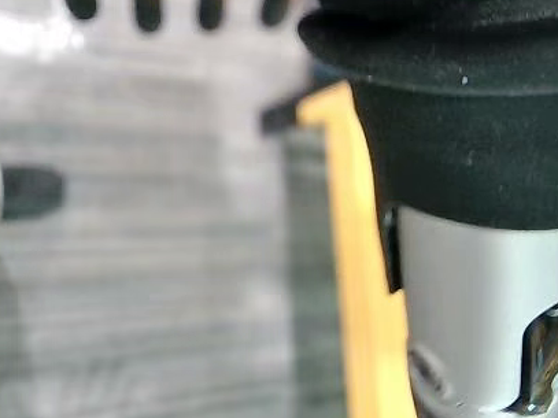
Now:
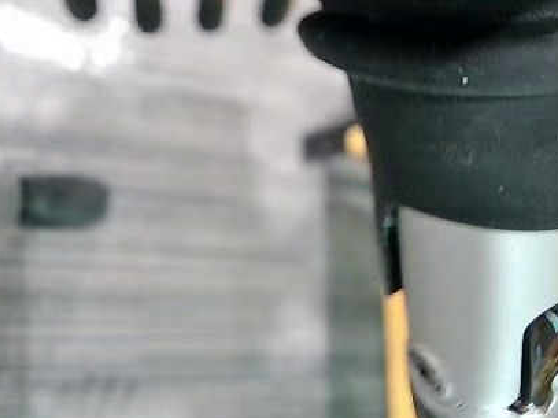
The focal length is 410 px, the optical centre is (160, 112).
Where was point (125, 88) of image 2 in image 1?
[76, 73]
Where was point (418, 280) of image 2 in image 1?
on the gripper
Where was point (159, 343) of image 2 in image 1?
[126, 324]
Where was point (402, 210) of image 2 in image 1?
on the gripper
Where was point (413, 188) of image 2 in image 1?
on the gripper
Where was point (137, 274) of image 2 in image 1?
[100, 259]
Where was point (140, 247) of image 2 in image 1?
[101, 232]
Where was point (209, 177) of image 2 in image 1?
[167, 157]
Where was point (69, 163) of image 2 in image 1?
[22, 154]
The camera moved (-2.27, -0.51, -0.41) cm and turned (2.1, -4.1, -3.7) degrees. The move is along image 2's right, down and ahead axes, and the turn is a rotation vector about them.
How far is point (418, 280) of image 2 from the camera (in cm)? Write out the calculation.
In image 1: it moves with the camera, so can't triangulate
Depth ≈ 10.8 cm
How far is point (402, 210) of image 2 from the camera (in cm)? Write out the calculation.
In image 1: it moves with the camera, so can't triangulate
Depth ≈ 10.4 cm
